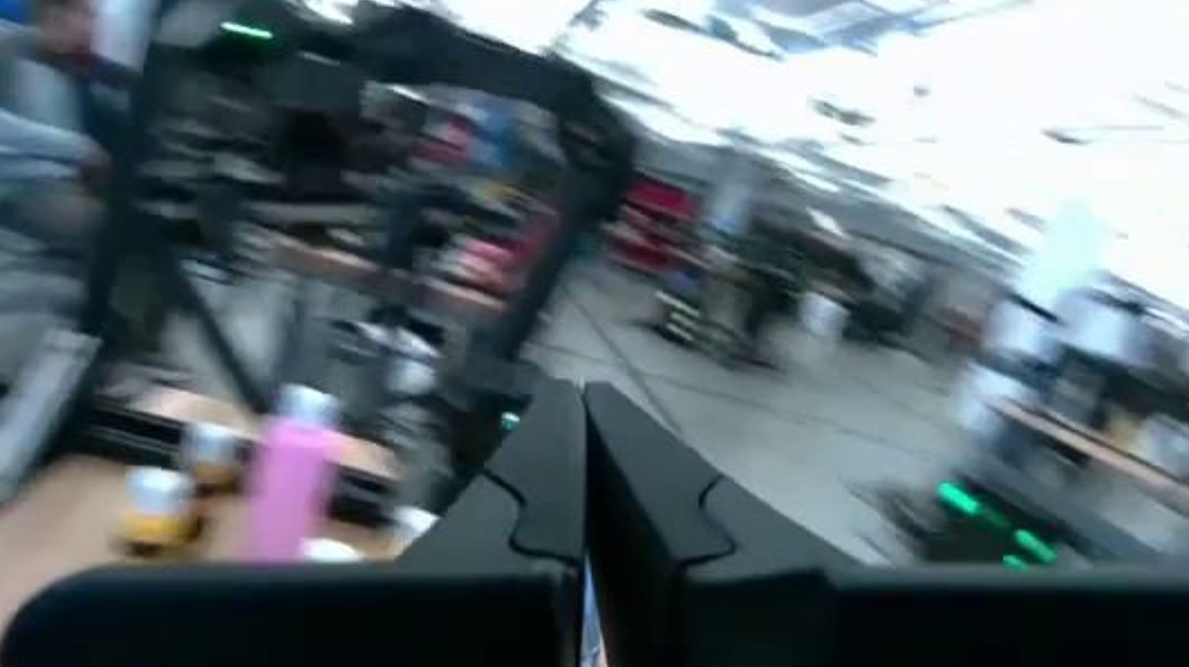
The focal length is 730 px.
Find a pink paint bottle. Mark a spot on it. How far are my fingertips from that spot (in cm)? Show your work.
Where the fingertips would meet: at (587, 413), depth ~ 10.9 cm
Pink paint bottle: at (287, 493), depth ~ 51.0 cm
Forward = object depth - fingertip depth = 51.0 - 10.9 = 40.1 cm
Right of the fingertips ~ -17.1 cm
Down from the fingertips ~ 12.5 cm
Distance = sqrt(forward**2 + right**2 + down**2) = sqrt(40.1**2 + (-17.1)**2 + 12.5**2) = 45.4 cm
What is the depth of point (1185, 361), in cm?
317.4
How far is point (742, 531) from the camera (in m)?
0.063
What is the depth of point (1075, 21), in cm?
387.4
